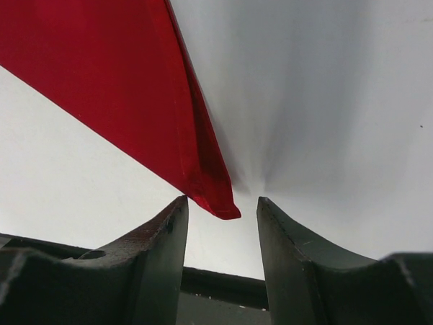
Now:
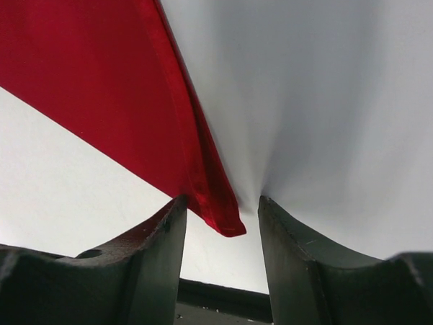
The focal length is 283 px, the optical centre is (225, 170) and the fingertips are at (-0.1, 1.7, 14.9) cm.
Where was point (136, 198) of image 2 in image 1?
[134, 183]
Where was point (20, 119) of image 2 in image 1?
[22, 103]
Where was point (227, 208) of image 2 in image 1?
[222, 193]
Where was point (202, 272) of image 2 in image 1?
[196, 258]
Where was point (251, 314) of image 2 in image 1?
[243, 301]
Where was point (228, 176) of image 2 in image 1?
[226, 158]
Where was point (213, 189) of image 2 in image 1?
[209, 174]
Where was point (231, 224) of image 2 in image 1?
[225, 207]
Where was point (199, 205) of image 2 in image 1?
[195, 191]
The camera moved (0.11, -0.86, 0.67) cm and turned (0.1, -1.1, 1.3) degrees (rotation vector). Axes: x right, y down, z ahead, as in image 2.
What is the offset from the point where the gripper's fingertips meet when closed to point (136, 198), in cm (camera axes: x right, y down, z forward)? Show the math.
Same point in image 1: (134, 183)
Lens distortion: small
Without the rotation = (134, 183) rotated by (-0.1, 1.1, -1.3) degrees = (140, 185)
Disparity in y = 185 - 198 = -13 px
Pixels from centre = 185 - 170 = 15 px
Depth = (focal length · move down - pixels from centre · move ahead) / disparity = (283 · (-0.86) - 15 · 0.67) / (-13) = (-243.38 - 10.05) / (-13) = -253.43 / (-13) = 19.5 cm
Right of the camera = (x - centre x) · depth / focal length = (136 - 225) · 19.5 / 283 = -6.1 cm
Down from the camera = (y - centre y) · depth / focal length = (198 - 170) · 19.5 / 283 = 1.9 cm
Offset = (right, down, depth) - fingertips = (-6.1, 1.9, 19.5) - (-0.1, 1.7, 14.9) = (-6.0, 0.2, 4.6) cm
Between the fingers? no
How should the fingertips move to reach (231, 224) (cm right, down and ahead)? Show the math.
Same point in image 1: (225, 207)
Lens distortion: small
Without the rotation = (225, 207) rotated by (-0.1, 1.1, -1.3) degrees = (231, 207)
Disparity in y = 207 - 224 = -17 px
Pixels from centre = 207 - 170 = 37 px
Depth = (focal length · move down - pixels from centre · move ahead) / disparity = (283 · (-0.86) - 37 · 0.67) / (-17) = (-243.38 - 24.79) / (-17) = -268.17 / (-17) = 15.8 cm
Right of the camera = (x - centre x) · depth / focal length = (231 - 225) · 15.8 / 283 = 0.3 cm
Down from the camera = (y - centre y) · depth / focal length = (224 - 170) · 15.8 / 283 = 3.0 cm
Offset = (right, down, depth) - fingertips = (0.3, 3.0, 15.8) - (-0.1, 1.7, 14.9) = (0.4, 1.3, 0.9) cm
Between the fingers? maybe
